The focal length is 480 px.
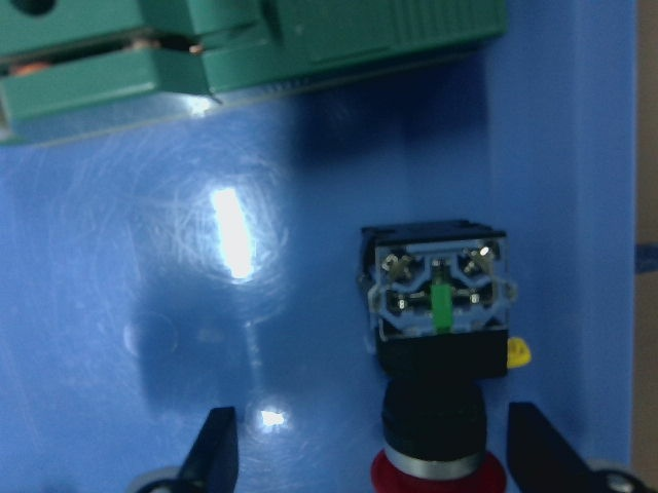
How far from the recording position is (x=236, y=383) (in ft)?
0.49

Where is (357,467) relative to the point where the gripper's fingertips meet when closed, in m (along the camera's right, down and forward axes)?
(-0.004, 0.017, 0.001)

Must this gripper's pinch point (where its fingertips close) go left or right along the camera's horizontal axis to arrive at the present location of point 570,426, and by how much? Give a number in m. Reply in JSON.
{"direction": "right", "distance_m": 0.058}

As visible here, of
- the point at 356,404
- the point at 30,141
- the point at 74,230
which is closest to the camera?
the point at 30,141

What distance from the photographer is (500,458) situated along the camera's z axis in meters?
0.16

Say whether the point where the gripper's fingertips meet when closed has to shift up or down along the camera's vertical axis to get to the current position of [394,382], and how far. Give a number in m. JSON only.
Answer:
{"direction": "up", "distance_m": 0.019}

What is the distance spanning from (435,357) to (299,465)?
2.72 inches

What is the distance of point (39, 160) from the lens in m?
0.13

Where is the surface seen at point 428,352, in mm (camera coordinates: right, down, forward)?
(25, 27, 122)

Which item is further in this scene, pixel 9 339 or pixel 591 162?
pixel 9 339

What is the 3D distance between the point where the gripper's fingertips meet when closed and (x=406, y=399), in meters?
0.03

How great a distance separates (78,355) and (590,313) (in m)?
0.15

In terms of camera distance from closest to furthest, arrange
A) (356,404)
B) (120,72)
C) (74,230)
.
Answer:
(120,72)
(74,230)
(356,404)

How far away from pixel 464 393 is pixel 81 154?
0.12 meters

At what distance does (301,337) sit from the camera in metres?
0.15

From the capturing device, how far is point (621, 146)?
11.4cm

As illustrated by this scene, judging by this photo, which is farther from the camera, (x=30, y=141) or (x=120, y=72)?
(x=30, y=141)

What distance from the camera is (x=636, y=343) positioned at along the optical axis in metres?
0.16

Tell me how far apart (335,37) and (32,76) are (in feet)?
0.19

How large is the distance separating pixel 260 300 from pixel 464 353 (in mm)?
61

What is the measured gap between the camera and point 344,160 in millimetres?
136

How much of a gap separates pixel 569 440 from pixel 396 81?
116 millimetres

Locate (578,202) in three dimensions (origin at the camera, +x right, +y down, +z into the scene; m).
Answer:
(0.062, -0.011, 0.120)

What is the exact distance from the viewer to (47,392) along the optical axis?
146 mm

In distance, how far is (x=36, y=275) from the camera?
138mm

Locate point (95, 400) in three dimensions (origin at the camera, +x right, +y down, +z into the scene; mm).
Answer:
(-74, 47, 148)

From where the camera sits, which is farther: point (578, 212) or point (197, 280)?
point (197, 280)
